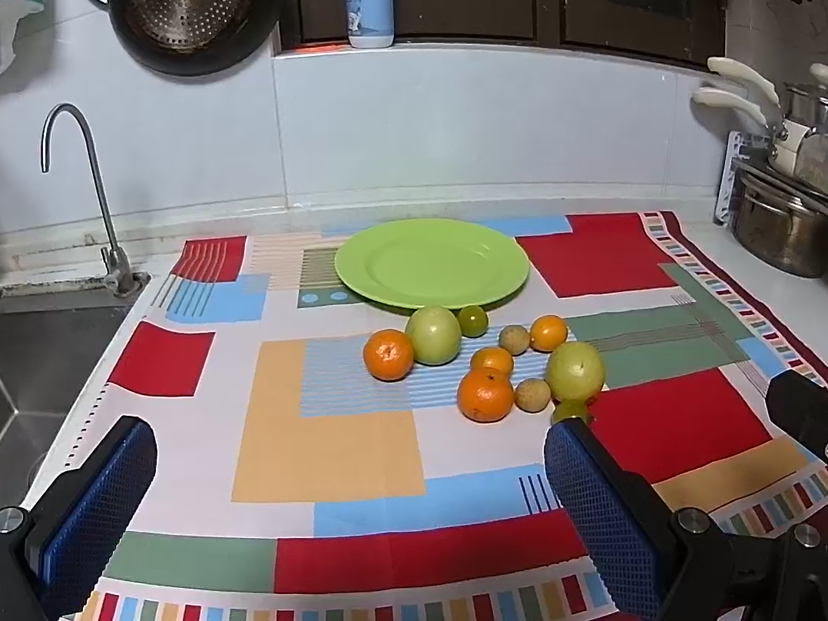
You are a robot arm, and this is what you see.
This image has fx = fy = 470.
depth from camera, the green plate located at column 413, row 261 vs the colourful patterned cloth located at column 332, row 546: farther
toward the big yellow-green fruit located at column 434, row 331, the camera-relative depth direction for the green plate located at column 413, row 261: closer
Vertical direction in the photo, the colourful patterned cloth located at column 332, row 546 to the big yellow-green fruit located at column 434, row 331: up.
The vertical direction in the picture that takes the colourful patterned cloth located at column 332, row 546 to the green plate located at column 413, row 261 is up.
